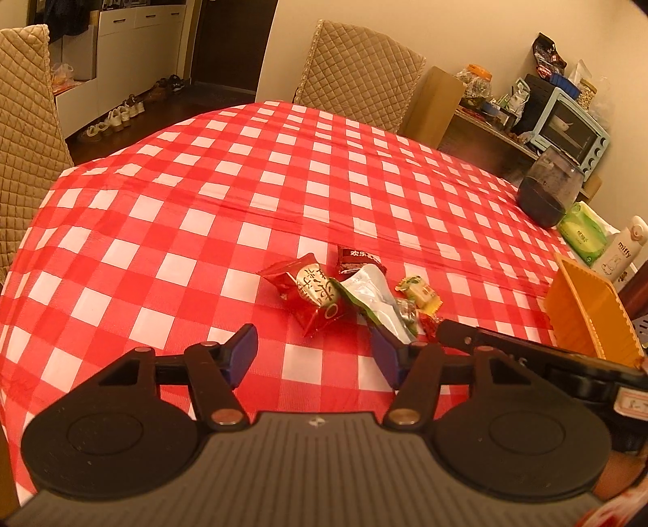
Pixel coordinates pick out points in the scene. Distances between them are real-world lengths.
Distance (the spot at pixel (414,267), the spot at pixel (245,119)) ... 35 centimetres
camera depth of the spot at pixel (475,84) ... 95 centimetres
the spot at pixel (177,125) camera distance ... 39 centimetres
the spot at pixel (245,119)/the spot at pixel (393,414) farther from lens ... the spot at pixel (245,119)
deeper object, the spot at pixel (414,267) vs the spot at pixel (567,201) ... the spot at pixel (567,201)
